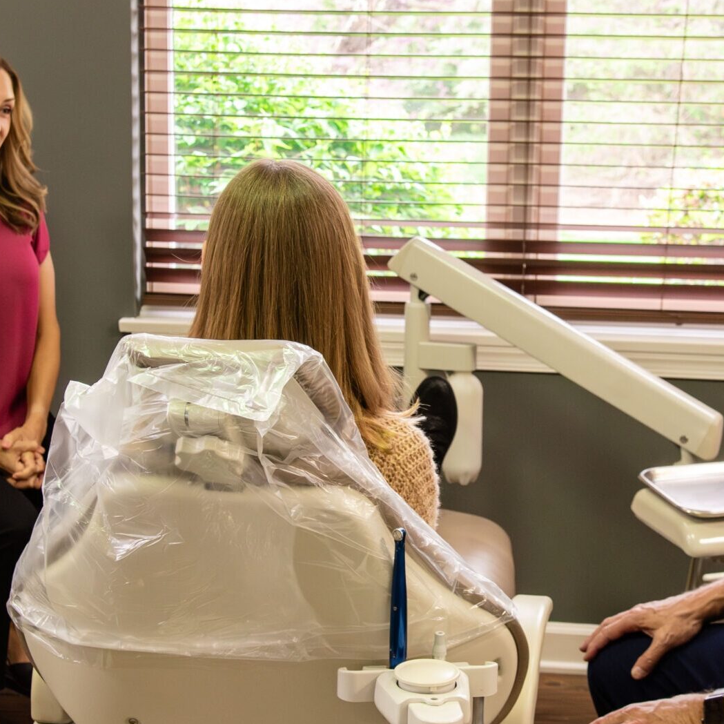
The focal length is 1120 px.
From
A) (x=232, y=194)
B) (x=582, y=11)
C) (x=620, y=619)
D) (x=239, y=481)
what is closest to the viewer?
(x=239, y=481)

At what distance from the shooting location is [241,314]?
50.9 inches

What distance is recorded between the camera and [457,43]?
2510 millimetres

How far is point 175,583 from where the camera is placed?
1.08m

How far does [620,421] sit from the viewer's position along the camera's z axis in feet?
8.29

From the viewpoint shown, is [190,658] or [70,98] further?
[70,98]

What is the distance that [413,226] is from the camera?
8.51 ft

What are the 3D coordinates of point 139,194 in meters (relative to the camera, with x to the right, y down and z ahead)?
(-0.52, -0.39, 2.59)

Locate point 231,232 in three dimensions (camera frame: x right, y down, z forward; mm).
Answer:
(-151, -149, 1284)

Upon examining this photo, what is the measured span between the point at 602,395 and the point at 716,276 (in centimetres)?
81

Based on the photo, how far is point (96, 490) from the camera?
1.09m

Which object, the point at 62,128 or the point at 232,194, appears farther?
the point at 62,128

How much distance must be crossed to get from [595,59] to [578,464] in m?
0.91

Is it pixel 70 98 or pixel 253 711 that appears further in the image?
pixel 70 98

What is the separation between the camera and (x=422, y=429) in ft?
7.19

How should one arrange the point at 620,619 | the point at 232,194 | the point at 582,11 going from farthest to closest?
1. the point at 582,11
2. the point at 620,619
3. the point at 232,194

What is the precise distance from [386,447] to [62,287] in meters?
1.52

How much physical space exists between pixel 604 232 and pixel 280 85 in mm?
814

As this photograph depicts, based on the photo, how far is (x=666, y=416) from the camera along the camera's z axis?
5.99ft

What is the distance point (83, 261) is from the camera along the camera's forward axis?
8.46ft

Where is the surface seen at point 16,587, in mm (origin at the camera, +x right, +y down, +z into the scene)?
(-364, 237, 1181)

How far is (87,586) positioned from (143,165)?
1.66 m

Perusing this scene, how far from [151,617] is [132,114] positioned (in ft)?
5.40
